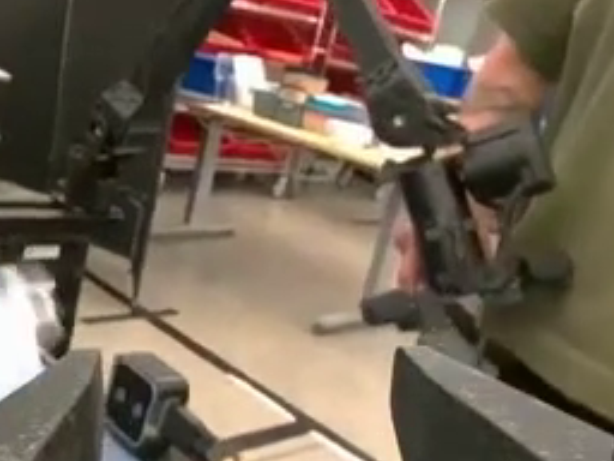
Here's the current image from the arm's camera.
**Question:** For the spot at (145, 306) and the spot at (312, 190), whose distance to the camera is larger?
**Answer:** The spot at (312, 190), by depth.

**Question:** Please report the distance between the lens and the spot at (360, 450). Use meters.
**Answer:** It's about 2.63 m away.

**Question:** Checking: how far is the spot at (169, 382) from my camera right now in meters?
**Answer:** 0.45 m, roughly.

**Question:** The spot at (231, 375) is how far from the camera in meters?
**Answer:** About 2.92 m from the camera.

